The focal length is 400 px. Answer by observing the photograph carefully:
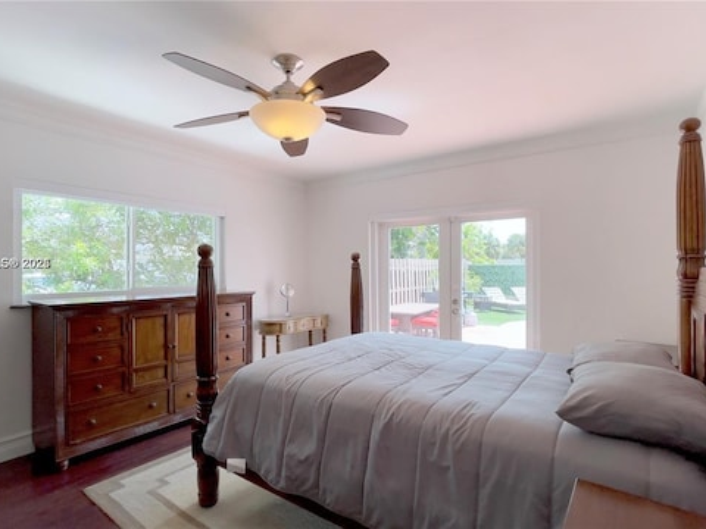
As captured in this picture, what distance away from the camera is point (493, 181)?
12.8 feet

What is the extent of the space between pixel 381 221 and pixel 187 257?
2190 millimetres

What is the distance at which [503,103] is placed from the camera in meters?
2.81

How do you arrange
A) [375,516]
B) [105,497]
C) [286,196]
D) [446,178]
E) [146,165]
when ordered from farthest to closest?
[286,196], [446,178], [146,165], [105,497], [375,516]

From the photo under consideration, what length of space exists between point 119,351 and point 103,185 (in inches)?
54.7

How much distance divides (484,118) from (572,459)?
254 cm

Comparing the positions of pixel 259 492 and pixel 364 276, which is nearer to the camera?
pixel 259 492

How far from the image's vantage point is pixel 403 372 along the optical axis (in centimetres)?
206

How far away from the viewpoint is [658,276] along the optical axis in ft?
10.7

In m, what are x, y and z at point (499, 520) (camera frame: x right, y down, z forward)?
(0.47, 0.82, 1.30)

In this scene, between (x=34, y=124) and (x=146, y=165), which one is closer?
(x=34, y=124)

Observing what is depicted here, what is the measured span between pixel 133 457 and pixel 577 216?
403 cm

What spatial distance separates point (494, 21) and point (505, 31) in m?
0.11

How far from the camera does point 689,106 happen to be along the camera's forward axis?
117 inches

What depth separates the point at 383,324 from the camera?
4741 millimetres

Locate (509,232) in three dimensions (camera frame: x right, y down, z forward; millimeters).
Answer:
(1514, -308, 3944)

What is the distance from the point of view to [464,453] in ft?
4.56

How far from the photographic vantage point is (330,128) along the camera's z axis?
3244 millimetres

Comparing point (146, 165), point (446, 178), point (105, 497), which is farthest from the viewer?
point (446, 178)

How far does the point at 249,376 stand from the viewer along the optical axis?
79.9 inches

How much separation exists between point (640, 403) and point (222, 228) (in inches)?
150

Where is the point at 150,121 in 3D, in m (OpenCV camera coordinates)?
(-1.58, -1.12, 3.00)

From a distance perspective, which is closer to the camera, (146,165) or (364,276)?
(146,165)
